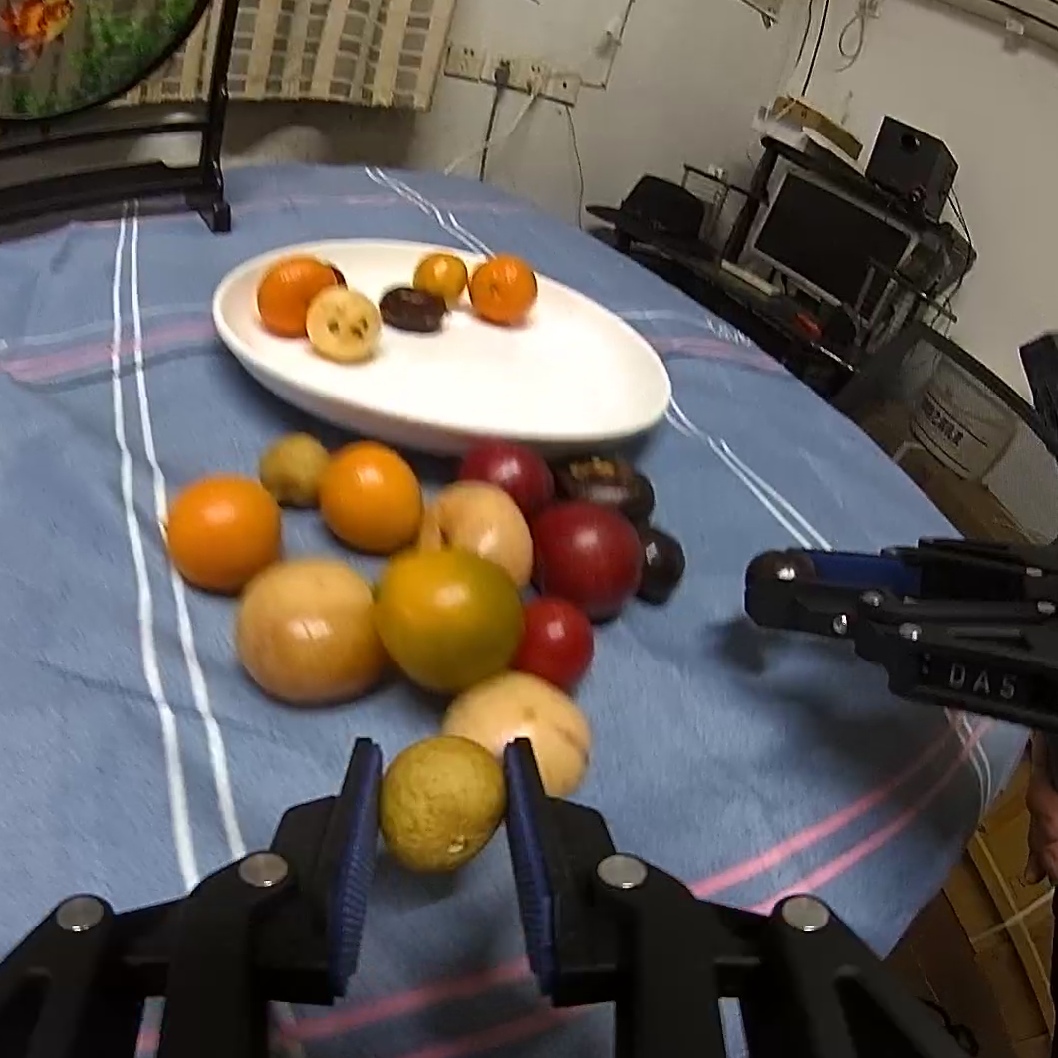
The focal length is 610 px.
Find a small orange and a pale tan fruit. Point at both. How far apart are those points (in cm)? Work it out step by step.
Small orange: pixel (226, 525), depth ≈ 17.9 cm
Pale tan fruit: pixel (514, 705), depth ≈ 15.4 cm
Gap across the image ≈ 9.8 cm
Depth gap = 17.9 - 15.4 = 2.5 cm
Straight-line distance = sqrt(gap across the image^2 + depth gap^2) = sqrt(9.8^2 + 2.5^2) = 10.1 cm
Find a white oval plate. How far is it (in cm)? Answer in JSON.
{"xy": [569, 382], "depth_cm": 34.0}
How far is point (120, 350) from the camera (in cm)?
28.8
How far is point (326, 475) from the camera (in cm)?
21.0
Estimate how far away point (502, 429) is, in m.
0.229
